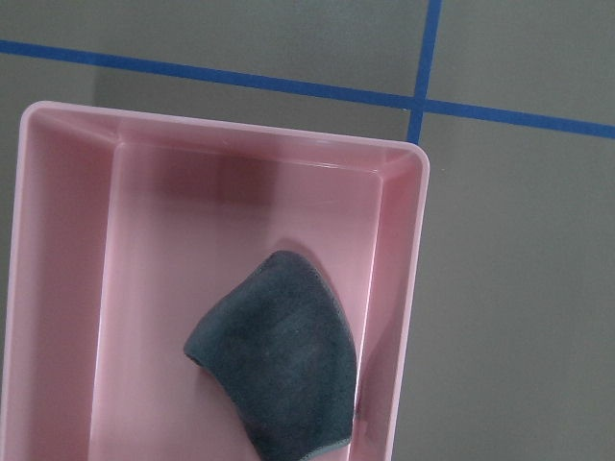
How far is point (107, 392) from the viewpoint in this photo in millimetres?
377

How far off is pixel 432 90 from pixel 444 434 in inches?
11.36

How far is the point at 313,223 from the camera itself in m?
0.37

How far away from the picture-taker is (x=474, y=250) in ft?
1.21

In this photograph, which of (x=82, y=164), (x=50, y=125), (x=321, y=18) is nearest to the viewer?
(x=50, y=125)

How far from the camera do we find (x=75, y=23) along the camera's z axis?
36.1cm

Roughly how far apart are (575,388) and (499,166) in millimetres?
198

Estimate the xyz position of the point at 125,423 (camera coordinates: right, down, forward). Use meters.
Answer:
(-0.157, 0.166, 0.379)

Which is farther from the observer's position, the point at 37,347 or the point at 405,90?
the point at 405,90

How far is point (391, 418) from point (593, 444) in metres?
0.23

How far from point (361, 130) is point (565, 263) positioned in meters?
0.20

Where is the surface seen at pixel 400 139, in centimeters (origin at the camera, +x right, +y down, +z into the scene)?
(7.5, -7.3, 36.2)

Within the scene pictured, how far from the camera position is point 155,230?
1.206 feet

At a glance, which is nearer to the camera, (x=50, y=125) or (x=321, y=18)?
(x=50, y=125)

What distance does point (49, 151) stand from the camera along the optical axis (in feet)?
0.94

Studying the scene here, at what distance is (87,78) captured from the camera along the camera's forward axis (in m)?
0.36

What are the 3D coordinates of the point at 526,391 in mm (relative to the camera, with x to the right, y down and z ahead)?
(183, 137, 374)

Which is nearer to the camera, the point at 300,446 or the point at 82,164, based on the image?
the point at 82,164

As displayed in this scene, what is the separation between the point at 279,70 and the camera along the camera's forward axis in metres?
0.36

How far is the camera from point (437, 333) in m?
0.37

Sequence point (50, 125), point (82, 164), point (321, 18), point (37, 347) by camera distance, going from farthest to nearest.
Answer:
point (321, 18) > point (82, 164) > point (37, 347) > point (50, 125)

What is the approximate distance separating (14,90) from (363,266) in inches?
12.72

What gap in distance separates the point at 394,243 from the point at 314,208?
80mm
